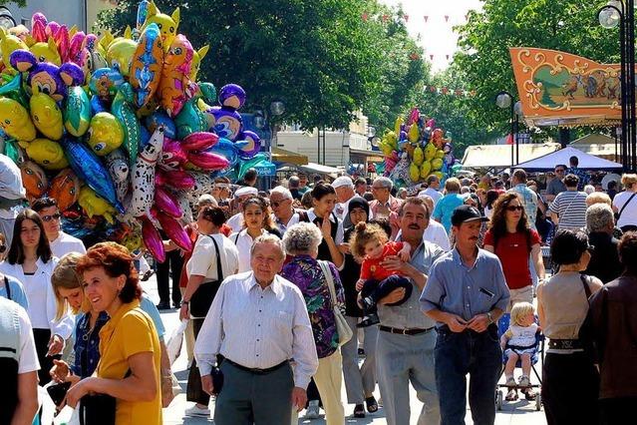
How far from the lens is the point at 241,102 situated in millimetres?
15570

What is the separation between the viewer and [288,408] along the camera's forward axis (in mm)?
7512

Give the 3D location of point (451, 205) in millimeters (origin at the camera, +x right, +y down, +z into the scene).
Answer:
(1708, -96, 16437)

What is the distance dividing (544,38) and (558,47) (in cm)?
98

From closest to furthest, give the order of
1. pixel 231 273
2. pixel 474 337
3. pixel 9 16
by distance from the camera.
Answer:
1. pixel 474 337
2. pixel 231 273
3. pixel 9 16

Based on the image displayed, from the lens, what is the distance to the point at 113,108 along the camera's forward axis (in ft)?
39.6

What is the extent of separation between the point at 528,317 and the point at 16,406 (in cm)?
700

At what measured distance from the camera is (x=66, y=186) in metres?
11.7

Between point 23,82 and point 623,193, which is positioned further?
point 623,193

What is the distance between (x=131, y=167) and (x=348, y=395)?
3120 mm

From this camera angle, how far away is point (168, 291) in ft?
61.3

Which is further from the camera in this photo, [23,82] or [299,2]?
[299,2]

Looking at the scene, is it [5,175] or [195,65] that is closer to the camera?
[5,175]

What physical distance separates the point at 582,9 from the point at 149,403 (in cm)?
5138

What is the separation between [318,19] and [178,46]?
1526 inches

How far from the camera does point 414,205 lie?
908 centimetres

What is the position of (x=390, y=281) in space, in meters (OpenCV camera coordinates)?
(0.50, 0.48, 8.86)

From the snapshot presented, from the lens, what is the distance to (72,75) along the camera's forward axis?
11899 mm

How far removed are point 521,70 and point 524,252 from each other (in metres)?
24.8

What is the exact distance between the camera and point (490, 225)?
11859mm

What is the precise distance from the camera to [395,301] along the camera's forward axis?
29.0ft

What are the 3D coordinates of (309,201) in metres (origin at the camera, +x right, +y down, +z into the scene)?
(-0.11, -0.14, 15.46)

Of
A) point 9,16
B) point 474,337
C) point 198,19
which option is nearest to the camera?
point 474,337
